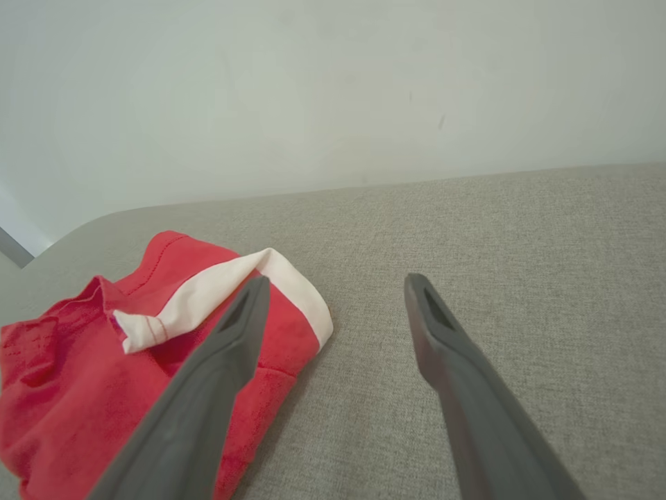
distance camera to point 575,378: 143 millimeters.
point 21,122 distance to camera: 709 millimeters.
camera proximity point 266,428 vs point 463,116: Point 266,428.
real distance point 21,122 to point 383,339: 889 millimeters.
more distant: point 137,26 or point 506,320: Point 137,26.
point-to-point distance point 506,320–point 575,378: 43 millimeters.
